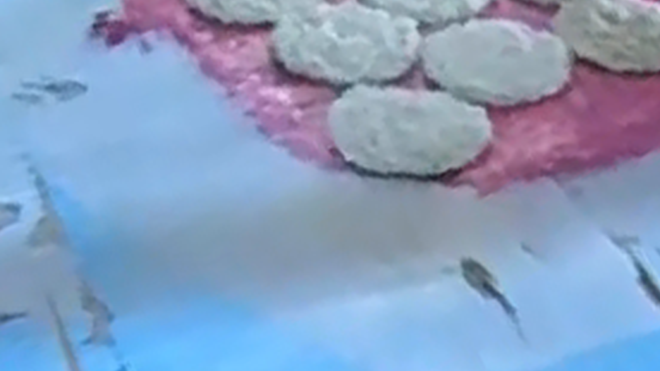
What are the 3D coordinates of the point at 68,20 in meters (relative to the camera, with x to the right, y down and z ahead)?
(-0.145, -0.092, 0.822)

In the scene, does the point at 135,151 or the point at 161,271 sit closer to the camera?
the point at 161,271

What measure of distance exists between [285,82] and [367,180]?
0.09m

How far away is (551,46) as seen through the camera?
0.79 metres

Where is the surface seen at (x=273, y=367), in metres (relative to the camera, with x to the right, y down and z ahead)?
(-0.023, 0.074, 0.592)

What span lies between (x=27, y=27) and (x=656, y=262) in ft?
1.25

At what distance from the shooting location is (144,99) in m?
0.76

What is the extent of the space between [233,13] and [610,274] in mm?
305

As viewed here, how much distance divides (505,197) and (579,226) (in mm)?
42

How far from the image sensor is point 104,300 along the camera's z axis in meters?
0.62

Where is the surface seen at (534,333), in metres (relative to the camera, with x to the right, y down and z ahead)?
(0.088, 0.064, 0.614)

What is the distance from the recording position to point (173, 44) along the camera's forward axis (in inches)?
31.61

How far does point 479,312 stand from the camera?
62.1 centimetres

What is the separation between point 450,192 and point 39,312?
203 millimetres

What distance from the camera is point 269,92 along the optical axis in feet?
2.49

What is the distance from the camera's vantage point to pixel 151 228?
0.67 metres

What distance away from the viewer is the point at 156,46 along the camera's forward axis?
2.637ft

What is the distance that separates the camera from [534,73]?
2.545ft

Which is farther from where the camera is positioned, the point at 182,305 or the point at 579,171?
the point at 579,171

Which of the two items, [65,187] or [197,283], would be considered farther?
[65,187]

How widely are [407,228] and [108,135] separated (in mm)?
171
